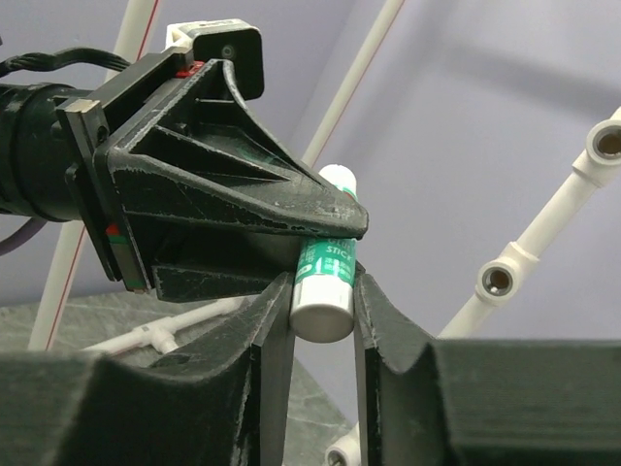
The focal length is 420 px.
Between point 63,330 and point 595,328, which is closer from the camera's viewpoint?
point 595,328

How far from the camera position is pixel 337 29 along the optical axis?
0.79 metres

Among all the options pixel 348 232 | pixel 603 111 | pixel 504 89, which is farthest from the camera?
pixel 504 89

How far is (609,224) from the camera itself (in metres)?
0.52

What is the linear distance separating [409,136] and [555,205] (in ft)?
1.19

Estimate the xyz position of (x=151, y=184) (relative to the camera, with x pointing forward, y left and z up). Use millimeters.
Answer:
(134, 49, 15)

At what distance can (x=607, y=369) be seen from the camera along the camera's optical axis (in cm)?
3.1

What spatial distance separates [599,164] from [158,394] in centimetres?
39.4

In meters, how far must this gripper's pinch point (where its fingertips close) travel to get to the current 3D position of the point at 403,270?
0.59

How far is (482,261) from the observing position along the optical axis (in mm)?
626

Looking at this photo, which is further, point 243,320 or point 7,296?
point 7,296

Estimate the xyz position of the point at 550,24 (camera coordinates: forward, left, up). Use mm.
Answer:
(559, -336, 292)

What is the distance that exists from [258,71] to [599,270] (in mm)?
521

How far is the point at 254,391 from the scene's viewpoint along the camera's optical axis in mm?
80

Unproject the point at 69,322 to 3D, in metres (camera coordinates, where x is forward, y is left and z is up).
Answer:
(0.697, 0.383, -0.143)

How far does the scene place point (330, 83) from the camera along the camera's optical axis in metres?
0.81

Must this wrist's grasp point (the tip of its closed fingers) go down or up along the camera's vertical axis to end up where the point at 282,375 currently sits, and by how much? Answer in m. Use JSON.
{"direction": "down", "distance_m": 0.021}

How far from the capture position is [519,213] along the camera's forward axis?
0.59 m

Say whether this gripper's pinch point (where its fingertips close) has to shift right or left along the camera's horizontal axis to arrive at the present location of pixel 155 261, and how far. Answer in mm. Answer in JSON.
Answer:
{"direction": "left", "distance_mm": 63}

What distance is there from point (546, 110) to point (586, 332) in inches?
12.26

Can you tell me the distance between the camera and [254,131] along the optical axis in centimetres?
17.3

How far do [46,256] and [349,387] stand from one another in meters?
0.56

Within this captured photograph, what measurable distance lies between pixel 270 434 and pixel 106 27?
0.59m

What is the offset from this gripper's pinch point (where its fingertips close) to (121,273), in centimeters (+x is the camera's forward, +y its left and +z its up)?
(1.5, 7.7, 0.3)

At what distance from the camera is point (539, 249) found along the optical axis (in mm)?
388

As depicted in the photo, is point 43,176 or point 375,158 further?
point 375,158

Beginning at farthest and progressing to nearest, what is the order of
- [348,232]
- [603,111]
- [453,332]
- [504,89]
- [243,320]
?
[504,89] → [603,111] → [453,332] → [348,232] → [243,320]
